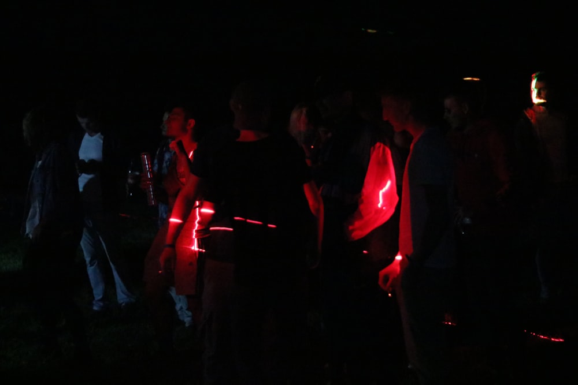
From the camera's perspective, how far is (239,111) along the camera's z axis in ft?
13.0

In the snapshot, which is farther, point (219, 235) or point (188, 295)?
point (188, 295)

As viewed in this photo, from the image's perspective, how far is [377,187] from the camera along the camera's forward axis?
466 cm

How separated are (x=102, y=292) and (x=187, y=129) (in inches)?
93.4

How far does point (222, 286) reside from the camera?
13.0 ft

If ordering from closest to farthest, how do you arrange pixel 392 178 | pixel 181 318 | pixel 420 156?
pixel 420 156, pixel 392 178, pixel 181 318

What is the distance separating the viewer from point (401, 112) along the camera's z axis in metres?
4.05

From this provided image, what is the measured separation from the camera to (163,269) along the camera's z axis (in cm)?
435

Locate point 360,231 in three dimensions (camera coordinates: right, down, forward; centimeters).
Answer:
(46, 25, 470)

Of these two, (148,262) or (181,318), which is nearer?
(148,262)

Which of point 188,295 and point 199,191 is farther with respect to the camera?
point 188,295

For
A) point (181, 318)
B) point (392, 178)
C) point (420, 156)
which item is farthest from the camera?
point (181, 318)

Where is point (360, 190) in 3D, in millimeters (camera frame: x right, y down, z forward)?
(464, -11, 4660)

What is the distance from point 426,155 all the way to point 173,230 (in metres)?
1.49

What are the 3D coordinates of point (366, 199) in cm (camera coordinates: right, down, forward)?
(50, 4, 468)

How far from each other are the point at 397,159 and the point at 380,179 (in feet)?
0.95

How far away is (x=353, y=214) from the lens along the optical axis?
4.70m

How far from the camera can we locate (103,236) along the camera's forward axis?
7094mm

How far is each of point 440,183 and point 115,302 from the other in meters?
4.59

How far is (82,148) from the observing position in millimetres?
7176

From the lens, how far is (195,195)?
3996 millimetres

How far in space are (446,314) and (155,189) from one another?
9.07 ft

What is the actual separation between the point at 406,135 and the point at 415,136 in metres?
2.21
